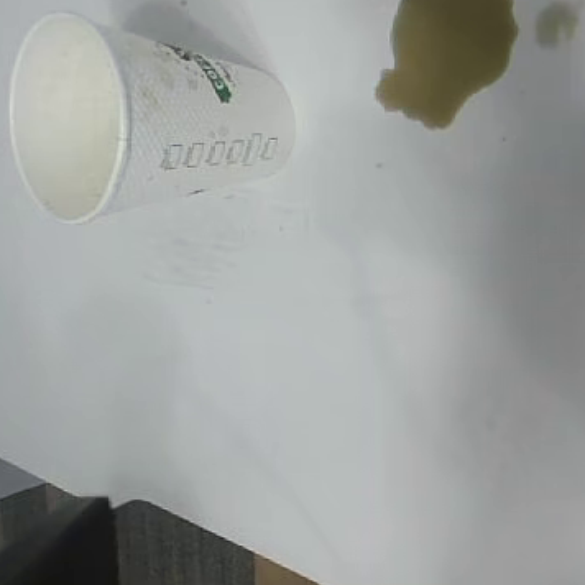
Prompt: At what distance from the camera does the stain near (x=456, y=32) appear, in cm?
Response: About 36.5 cm from the camera.

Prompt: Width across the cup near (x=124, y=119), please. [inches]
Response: 2.9 in

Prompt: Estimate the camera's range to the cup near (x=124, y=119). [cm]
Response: About 33.2 cm.

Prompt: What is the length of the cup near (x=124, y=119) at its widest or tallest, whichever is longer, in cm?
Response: close to 12.1 cm

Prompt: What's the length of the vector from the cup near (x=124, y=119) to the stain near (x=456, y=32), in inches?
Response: Estimated: 5.7 in.

